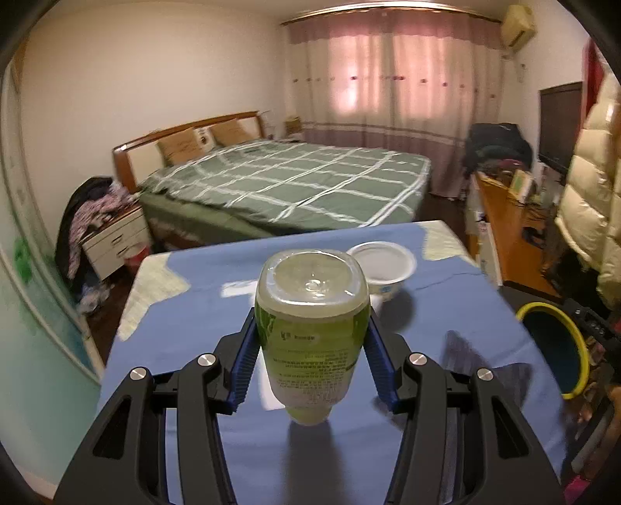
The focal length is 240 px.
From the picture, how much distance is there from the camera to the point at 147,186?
1.680 m

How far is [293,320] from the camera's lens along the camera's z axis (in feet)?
0.277

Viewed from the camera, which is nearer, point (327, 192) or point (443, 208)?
point (327, 192)

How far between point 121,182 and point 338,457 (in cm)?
240.1

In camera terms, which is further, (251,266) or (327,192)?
(327,192)

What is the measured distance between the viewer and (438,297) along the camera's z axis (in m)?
0.314

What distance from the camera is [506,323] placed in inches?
10.09

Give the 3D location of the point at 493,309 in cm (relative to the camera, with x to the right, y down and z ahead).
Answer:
(28.8, 8.1, 28.2)

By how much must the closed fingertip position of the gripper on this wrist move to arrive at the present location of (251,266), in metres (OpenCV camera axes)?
(-0.095, -0.019, 0.265)

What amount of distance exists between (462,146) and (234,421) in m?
3.124

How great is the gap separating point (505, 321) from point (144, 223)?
216.0 cm

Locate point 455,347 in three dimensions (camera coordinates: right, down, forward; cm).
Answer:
(18.5, 11.4, 24.4)

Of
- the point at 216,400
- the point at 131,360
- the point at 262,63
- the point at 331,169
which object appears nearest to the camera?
the point at 216,400

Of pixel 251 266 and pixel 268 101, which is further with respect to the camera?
pixel 268 101

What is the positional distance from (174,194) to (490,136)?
9.720 ft

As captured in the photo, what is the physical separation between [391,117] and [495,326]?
9.969 feet

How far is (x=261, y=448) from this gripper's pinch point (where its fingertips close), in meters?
0.160

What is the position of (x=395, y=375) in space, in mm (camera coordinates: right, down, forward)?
(28, 38, 66)

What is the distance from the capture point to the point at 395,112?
246.0 centimetres

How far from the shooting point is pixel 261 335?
97 millimetres

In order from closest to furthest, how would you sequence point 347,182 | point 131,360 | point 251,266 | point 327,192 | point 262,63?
1. point 131,360
2. point 251,266
3. point 327,192
4. point 347,182
5. point 262,63

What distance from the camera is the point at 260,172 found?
164.2cm

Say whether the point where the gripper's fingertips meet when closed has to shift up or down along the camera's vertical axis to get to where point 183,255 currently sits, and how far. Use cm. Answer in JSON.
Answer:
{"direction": "up", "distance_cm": 3.8}

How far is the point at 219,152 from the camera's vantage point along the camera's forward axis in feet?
6.785

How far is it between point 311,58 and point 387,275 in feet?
11.879

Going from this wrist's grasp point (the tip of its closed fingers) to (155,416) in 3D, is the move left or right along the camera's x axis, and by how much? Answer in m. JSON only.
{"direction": "left", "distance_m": 0.049}

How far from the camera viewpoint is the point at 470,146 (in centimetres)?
187.7
